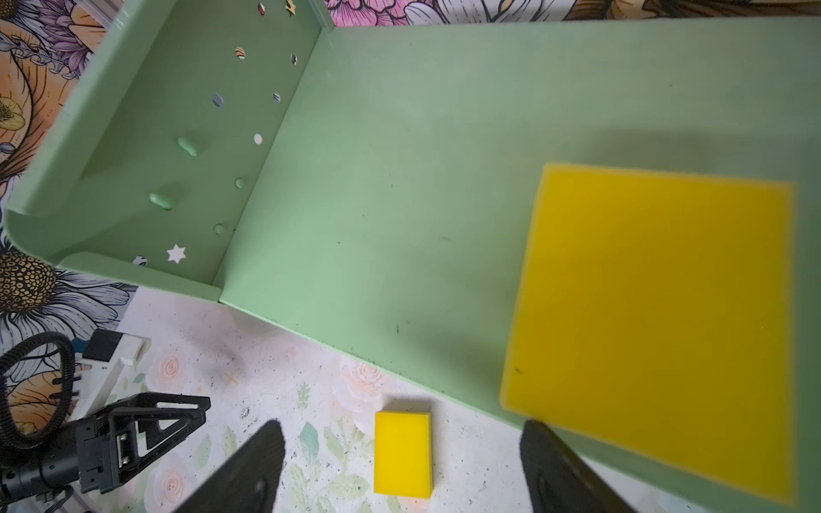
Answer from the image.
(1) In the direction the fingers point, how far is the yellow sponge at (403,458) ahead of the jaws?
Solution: 15.8cm
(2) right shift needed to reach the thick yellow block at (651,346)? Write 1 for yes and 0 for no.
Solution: 1
